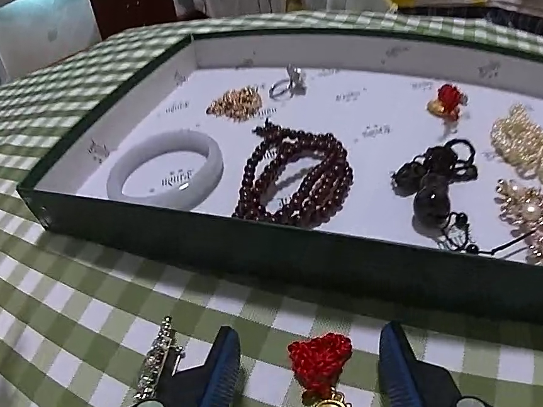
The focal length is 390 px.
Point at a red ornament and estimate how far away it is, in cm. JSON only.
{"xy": [318, 361], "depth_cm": 12.4}
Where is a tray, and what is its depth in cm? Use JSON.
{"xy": [370, 83], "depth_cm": 26.4}
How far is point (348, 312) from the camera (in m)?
0.14
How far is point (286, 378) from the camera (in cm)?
12.9
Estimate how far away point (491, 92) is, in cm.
25.0
